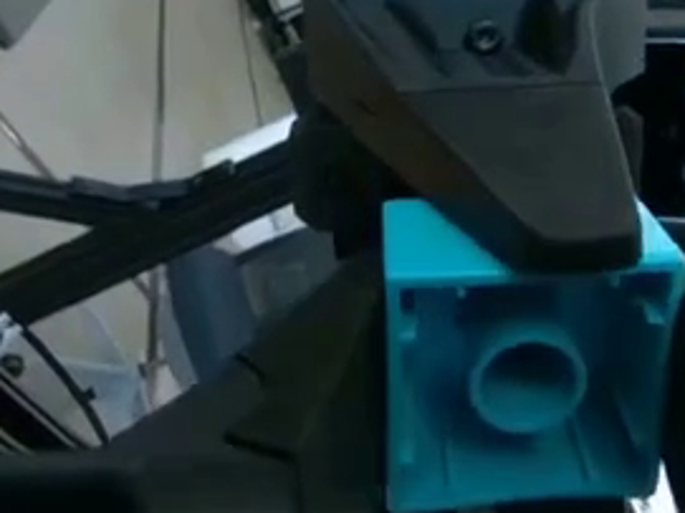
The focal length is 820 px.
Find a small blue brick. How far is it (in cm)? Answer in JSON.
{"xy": [521, 355], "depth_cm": 9.1}
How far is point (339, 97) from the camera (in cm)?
12.1
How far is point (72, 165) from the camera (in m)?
3.083
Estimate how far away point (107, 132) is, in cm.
356.8
